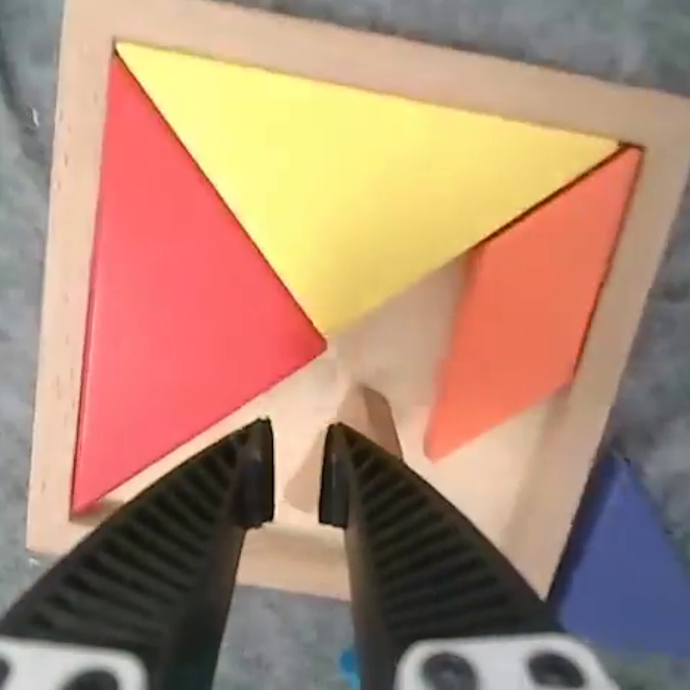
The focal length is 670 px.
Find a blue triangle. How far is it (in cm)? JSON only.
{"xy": [624, 594], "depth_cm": 15.8}
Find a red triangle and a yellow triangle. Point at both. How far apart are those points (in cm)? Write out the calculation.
Red triangle: at (197, 327), depth ≈ 14.0 cm
Yellow triangle: at (361, 188), depth ≈ 13.0 cm
Offset across the image ≈ 4.3 cm
Depth offset = 14.0 - 13.0 = 1.0 cm
Straight-line distance = √(offset across the image² + depth offset²) = √(4.3² + 1.0²) = 4.4 cm
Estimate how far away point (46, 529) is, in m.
0.155
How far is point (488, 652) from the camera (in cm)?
7.5
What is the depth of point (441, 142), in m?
0.128
